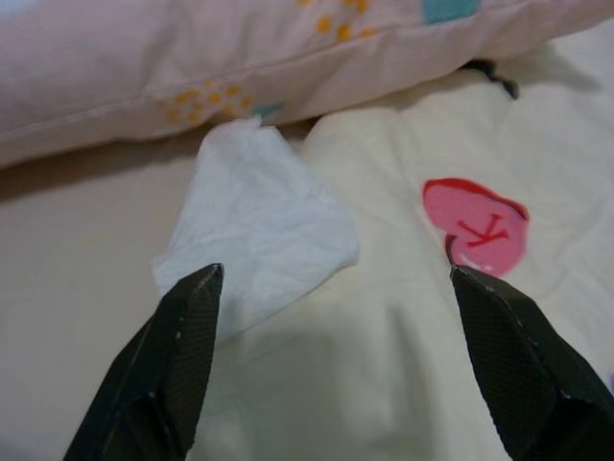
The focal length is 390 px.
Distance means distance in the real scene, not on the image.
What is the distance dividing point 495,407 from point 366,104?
0.223m

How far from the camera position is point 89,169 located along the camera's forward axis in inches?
10.66

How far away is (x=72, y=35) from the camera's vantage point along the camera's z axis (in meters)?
0.185

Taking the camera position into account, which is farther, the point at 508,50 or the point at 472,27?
the point at 508,50

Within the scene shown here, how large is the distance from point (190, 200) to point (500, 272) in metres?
0.185

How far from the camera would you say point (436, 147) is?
10.47 inches

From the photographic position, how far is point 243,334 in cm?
17.8

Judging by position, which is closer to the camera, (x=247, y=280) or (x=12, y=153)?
(x=247, y=280)

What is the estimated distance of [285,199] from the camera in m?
0.209

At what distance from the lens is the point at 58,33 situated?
0.603 feet

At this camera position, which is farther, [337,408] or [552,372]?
[337,408]

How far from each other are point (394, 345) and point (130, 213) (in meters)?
0.190

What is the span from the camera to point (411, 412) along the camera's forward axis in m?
0.177

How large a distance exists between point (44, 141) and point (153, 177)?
7.1cm

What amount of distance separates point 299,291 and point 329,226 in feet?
0.120

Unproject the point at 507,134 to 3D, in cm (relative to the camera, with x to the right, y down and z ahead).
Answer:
(14.9, -6.9, 28.2)

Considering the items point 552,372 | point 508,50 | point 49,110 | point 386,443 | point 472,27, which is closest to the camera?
point 552,372

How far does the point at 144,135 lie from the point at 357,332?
17.8 centimetres

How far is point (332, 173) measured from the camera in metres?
0.232

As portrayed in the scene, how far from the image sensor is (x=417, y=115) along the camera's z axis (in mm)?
276

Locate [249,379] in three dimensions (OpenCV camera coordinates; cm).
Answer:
(-2.6, 6.9, 17.3)

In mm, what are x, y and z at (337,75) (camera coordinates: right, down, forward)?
(18, -94, 236)

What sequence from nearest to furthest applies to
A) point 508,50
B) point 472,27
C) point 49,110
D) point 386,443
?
point 386,443, point 49,110, point 472,27, point 508,50
